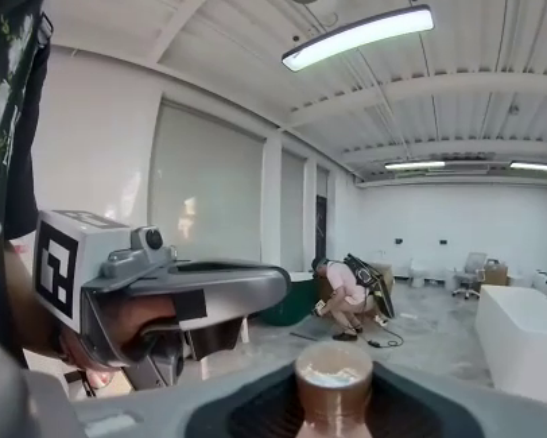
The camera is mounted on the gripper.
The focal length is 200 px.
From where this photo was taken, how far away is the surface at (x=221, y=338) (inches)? approx. 6.5 inches
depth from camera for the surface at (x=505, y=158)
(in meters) approx. 2.407 meters
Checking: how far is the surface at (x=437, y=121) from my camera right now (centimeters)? approx. 242.0 centimeters
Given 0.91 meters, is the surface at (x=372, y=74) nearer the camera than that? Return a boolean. false
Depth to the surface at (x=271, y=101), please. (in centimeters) approx. 284.6 centimeters
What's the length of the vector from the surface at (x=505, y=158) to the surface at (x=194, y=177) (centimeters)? approx. 547.6 centimeters
